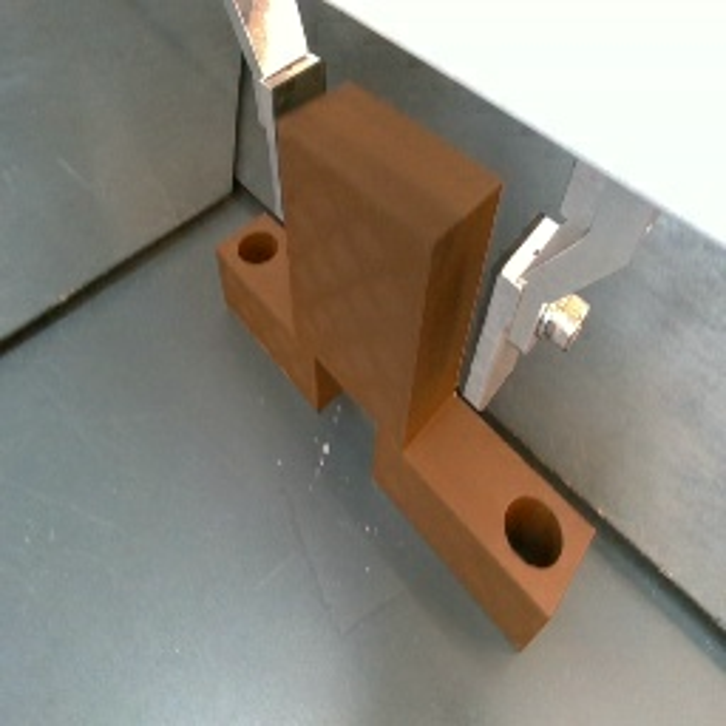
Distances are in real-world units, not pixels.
Pixel column 628, row 321 is how far from pixel column 642, row 619?
Roughly 8.3 centimeters.
distance from camera to pixel column 415, row 177?
It's 11.8 centimeters away.
Please report the distance between the lens and pixel column 630, row 307.
The depth is 17.0 centimeters.
What is the direct line distance between pixel column 446, row 26 and pixel column 103, row 273?
About 21.9 centimeters apart.
What is the direct line distance between pixel column 97, row 483 and pixel column 415, row 177?
About 15.6 centimeters apart.
Let me know the depth of pixel column 628, row 321.
Approximately 17.1 centimeters.
Work out how far pixel column 97, row 483 is from the camera's viewpoint.
Its depth is about 18.2 centimeters.
